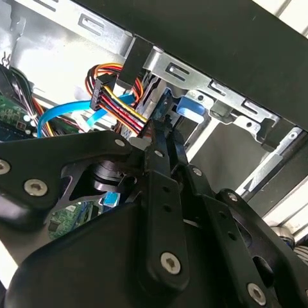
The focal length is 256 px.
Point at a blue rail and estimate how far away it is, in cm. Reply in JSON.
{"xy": [186, 108], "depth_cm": 14.7}
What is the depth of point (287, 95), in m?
0.13
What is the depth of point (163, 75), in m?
0.13
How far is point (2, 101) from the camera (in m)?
0.30
